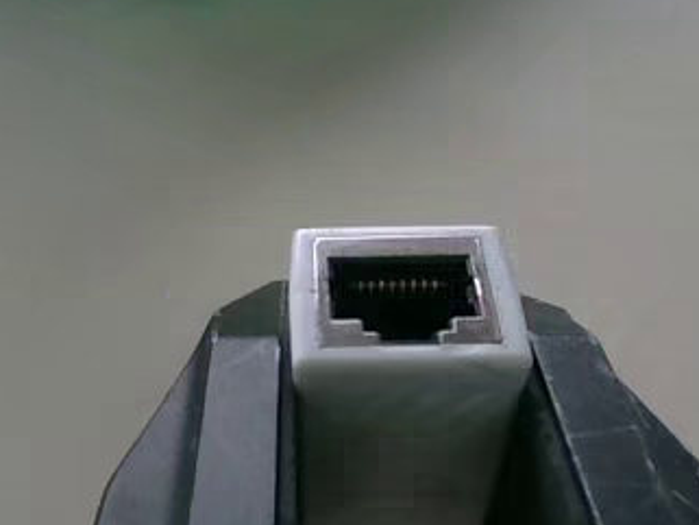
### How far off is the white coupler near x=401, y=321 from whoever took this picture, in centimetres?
8.3 centimetres

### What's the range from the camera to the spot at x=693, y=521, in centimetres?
6.2 centimetres

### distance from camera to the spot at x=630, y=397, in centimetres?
7.1 centimetres

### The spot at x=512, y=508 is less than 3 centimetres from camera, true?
no

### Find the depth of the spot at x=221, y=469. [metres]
0.063 metres

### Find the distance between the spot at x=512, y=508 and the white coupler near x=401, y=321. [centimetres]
2.0 centimetres

